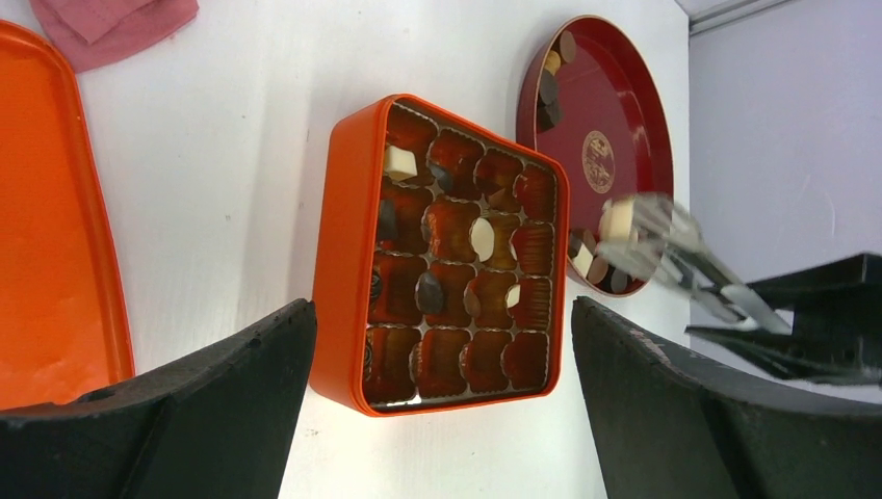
Figure out the distance from the fingertips to the orange lid @ <66, 348>. (in mm)
about 173 millimetres
distance left right from fingers to the red cloth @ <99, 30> (mm)?
left: 155 millimetres
What side-to-side motion aligns the claw with the dark red plate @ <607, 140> (mm)?
right: 191 millimetres
Tell me if the orange gridded box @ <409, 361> is further right than the fingers. Answer yes or no.
no
How far forward, along the gripper's axis, is the red cloth from the tips of the jaws (mm)?
about 126 millimetres
